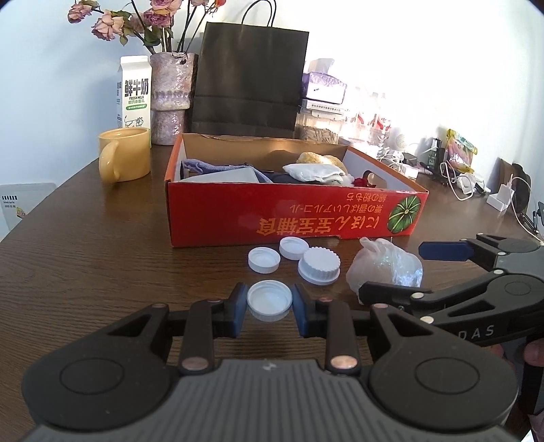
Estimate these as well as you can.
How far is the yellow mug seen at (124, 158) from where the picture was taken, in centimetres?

~34.7 cm.

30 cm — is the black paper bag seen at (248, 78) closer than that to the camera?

No.

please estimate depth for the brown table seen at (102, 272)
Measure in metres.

~0.197 m.

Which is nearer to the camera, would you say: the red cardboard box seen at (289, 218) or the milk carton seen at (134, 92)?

The red cardboard box.

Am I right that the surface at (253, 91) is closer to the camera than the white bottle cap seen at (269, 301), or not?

No.

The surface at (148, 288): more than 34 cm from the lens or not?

No.

